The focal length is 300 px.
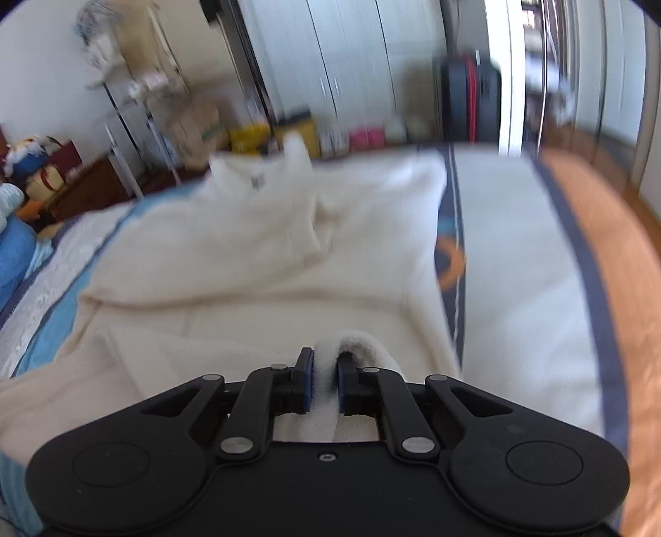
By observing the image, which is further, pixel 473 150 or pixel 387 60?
pixel 387 60

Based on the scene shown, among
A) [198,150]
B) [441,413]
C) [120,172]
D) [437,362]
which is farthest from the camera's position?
[198,150]

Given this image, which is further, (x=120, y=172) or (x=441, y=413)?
(x=120, y=172)

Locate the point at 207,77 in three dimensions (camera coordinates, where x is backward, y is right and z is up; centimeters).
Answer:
(-149.6, -73.8, 131.2)

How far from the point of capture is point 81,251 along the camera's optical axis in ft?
1.93

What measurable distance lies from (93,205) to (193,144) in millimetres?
612

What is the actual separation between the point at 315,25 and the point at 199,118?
2.649 ft

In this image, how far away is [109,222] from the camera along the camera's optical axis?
0.65 metres

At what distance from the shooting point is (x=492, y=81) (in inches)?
28.62

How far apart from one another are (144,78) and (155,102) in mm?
588

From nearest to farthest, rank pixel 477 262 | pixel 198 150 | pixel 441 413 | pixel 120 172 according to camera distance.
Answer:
pixel 441 413, pixel 477 262, pixel 120 172, pixel 198 150

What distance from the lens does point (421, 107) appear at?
1.52 m

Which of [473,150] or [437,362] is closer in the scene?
[437,362]

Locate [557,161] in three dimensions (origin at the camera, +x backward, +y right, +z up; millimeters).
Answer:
(-370, 382, 208)

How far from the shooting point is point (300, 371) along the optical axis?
10.4 cm

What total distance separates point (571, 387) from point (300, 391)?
0.21 meters

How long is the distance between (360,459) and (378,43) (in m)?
1.84

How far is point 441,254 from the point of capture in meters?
0.29

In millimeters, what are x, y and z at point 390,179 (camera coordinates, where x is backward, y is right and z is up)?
(-347, 77, 130)

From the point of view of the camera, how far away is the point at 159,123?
142.4 centimetres

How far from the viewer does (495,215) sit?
0.31m

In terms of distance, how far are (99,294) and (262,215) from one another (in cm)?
25.9

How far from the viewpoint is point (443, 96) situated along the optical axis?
843 mm
